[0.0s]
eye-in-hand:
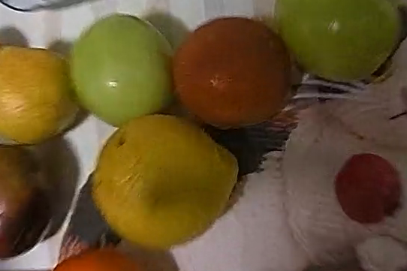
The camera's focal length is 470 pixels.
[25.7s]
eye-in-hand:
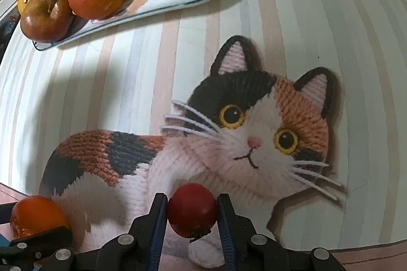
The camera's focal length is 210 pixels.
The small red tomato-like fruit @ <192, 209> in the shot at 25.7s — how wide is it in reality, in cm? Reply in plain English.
Roughly 2.8 cm.
